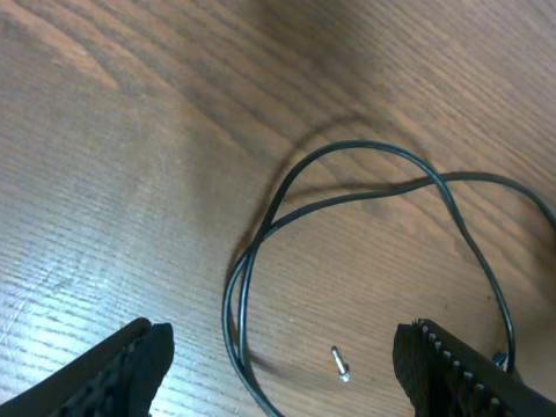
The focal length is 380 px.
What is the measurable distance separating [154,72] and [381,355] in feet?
0.75

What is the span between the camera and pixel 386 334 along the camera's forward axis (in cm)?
25.7

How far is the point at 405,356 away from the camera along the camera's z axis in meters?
0.10

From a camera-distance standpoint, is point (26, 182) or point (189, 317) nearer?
point (26, 182)

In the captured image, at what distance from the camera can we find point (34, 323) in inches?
7.83

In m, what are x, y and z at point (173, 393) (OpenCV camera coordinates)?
(-0.062, 0.109, 0.221)

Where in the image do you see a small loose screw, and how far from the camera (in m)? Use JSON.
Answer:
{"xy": [341, 364], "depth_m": 0.247}

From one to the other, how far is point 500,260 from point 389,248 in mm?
97

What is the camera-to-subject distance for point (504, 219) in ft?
0.91

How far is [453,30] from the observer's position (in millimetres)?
256

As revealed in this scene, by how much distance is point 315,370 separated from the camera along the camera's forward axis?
0.24 metres

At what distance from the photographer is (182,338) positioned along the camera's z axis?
0.22m

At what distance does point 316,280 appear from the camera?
24.0 cm

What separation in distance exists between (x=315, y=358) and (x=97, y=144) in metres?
0.18

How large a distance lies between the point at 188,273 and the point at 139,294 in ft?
0.09

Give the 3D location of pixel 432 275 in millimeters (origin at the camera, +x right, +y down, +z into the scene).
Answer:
(109, 47, 264)

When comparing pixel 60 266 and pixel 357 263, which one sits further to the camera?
pixel 357 263

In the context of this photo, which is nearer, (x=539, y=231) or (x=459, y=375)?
(x=459, y=375)
